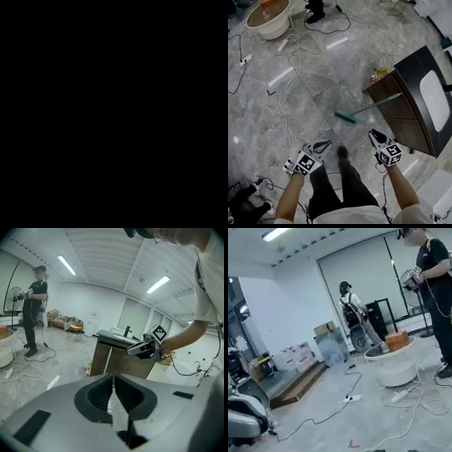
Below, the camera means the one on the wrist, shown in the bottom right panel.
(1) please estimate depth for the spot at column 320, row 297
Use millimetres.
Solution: I'd say 4460 millimetres.
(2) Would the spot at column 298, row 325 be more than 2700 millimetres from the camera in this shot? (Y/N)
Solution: Y
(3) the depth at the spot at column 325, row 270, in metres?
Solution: Roughly 4.401 metres.
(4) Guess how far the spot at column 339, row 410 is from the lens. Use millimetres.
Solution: It's 1745 millimetres away.
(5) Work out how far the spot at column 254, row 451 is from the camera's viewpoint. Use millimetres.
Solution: Estimated at 1735 millimetres.
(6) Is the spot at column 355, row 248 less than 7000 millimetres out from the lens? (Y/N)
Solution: Y
